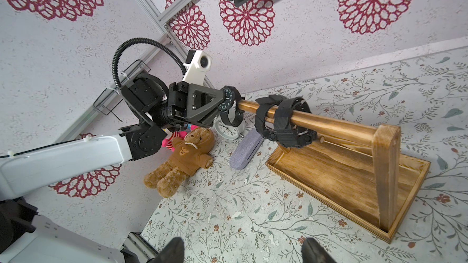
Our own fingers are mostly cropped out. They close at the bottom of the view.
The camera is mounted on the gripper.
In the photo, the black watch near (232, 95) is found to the left of the gripper.
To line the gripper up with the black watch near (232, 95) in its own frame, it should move 2.3 centimeters to the left and 2.5 centimeters up.
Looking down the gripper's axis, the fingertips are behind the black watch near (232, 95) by 26.1 centimeters.
